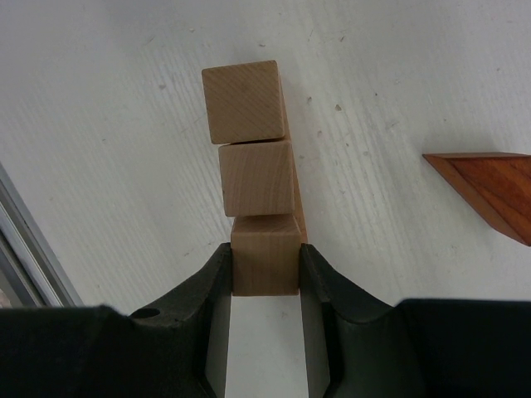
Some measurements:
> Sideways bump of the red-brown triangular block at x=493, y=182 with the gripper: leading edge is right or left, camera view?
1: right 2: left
1
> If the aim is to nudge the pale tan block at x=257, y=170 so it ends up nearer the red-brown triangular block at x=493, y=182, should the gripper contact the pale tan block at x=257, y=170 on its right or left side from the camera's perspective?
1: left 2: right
1
